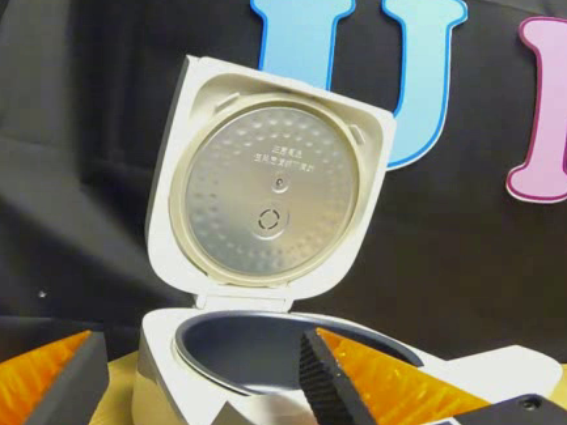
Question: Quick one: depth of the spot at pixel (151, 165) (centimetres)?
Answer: about 66.1cm

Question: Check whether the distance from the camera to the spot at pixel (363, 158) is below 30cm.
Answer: nope

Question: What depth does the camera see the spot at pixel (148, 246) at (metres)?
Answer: about 0.373m

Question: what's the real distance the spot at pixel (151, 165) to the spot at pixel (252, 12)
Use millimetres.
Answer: about 335mm

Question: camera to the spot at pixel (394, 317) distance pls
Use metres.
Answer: about 0.644m

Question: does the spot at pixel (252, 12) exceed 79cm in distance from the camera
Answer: nope

